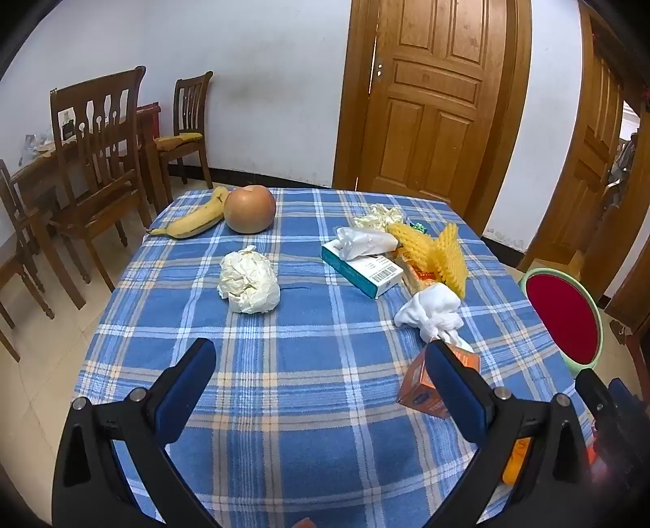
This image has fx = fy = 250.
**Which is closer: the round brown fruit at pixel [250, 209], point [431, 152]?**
The round brown fruit at pixel [250, 209]

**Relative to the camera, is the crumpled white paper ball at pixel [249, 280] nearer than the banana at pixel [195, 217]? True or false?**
True

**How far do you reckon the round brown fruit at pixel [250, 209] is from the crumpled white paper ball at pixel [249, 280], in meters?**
0.122 m

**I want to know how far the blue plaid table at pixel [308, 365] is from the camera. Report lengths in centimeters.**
19.9 cm

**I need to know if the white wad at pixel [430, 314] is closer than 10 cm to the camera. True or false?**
False

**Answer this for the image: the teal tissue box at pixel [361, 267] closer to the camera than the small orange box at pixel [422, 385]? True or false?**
False

